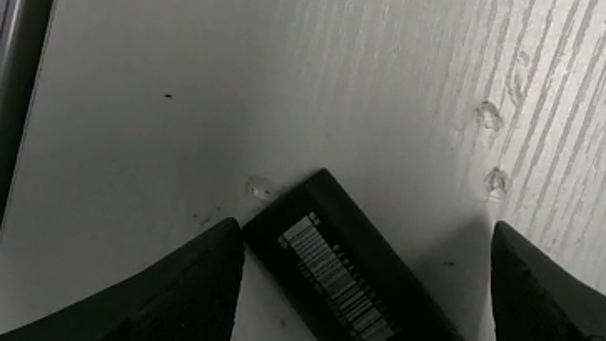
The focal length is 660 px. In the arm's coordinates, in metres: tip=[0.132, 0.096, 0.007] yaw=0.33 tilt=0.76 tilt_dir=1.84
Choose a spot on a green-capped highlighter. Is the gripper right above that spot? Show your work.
Green-capped highlighter: pixel (363, 303)
Where the gripper would land: (363, 236)
Gap right in the image ≈ 0.000 m
Gap up in the image ≈ -0.012 m
Image right, in the arm's axes = (cos(yaw), sin(yaw)) = (cos(0.33), sin(0.33)) = (0.946, 0.324)
Image up, in the arm's axes = (-sin(yaw), cos(yaw)) = (-0.324, 0.946)
Move = gap right × image right + gap up × image up = 0.000 × (0.946, 0.324) + (-0.012) × (-0.324, 0.946) = (0.004, -0.011) m
Target = tip + move = (0.132, 0.096) + (0.004, -0.011) = (0.136, 0.085) m
Length of the move = √(0.004² + (-0.011)²) = 0.012 m
Lined up (within 0.02 m)? 0.012 < 0.02, so yes
